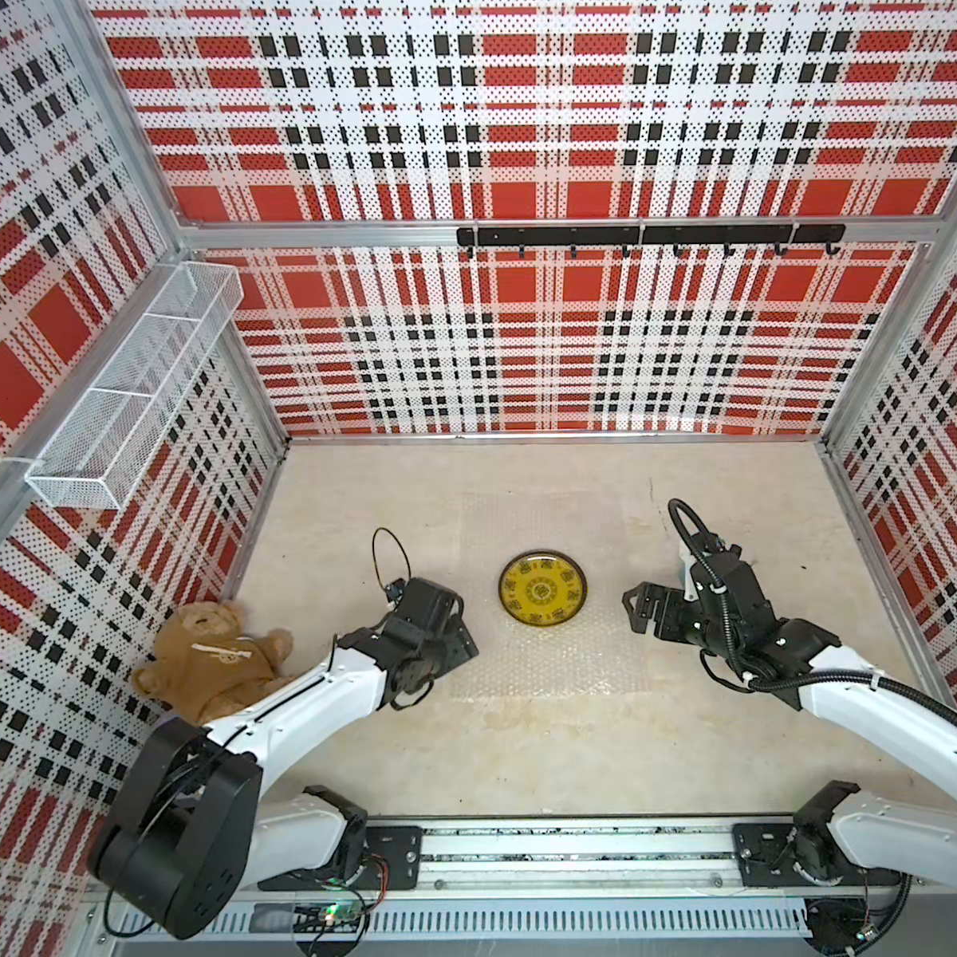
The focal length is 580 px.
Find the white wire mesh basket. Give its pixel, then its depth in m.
(88, 462), 0.691 m
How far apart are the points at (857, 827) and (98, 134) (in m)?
1.24
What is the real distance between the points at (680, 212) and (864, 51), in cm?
28.4
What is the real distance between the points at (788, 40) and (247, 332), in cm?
95.1
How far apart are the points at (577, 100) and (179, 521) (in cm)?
86.8
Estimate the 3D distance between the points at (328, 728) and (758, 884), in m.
0.57
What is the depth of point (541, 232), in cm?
89.8
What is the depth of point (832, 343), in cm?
110.8
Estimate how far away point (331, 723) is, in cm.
54.7
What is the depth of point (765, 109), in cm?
80.0
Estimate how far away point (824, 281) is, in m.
1.01
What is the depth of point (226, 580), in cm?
107.5
